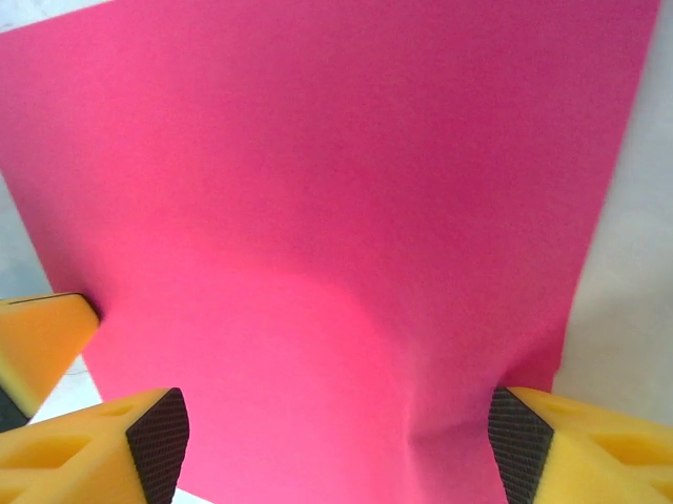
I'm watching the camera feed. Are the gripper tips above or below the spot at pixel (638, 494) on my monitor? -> above
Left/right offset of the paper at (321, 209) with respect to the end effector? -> 4 mm left
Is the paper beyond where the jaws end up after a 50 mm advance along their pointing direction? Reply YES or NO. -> NO
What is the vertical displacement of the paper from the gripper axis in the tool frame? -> 39 mm up
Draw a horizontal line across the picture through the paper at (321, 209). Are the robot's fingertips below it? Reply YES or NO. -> YES
